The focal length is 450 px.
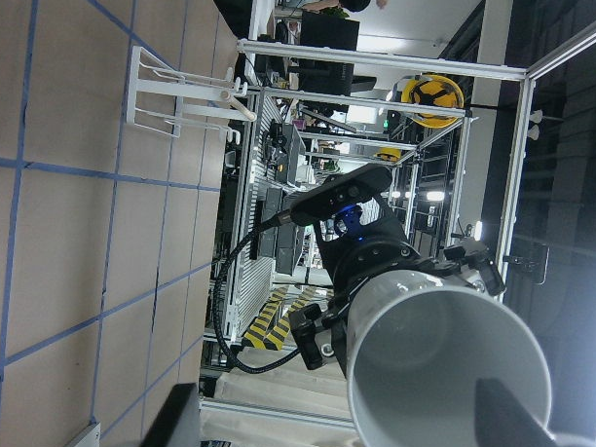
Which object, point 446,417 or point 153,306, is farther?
point 153,306

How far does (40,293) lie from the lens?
60.1 centimetres

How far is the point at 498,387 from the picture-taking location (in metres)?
0.135

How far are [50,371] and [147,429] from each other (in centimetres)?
52.7

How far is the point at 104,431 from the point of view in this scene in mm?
849

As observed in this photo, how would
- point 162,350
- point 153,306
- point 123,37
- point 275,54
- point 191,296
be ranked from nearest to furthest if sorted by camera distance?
point 123,37 < point 153,306 < point 162,350 < point 191,296 < point 275,54

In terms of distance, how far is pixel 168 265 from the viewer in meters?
1.082

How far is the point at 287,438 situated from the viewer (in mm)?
1622

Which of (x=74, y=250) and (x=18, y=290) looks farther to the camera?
(x=74, y=250)

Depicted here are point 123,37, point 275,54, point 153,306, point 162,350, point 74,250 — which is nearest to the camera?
point 74,250

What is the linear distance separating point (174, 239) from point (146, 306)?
0.189 m

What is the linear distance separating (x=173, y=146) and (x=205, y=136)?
234mm

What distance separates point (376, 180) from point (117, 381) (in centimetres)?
74.8

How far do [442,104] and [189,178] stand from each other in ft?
4.903

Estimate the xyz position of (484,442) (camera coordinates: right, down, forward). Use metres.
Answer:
(0.057, 0.067, 0.137)

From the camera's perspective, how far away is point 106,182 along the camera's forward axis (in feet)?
2.421

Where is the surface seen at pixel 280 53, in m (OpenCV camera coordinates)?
(-0.054, -0.543, 1.443)

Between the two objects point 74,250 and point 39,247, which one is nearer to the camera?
point 39,247

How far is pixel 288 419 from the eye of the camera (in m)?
1.590

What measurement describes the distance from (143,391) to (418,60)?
1.220 metres

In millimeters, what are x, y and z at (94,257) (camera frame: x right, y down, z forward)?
(-328, 55, 730)

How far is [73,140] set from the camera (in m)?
0.629

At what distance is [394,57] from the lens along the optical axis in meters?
1.431
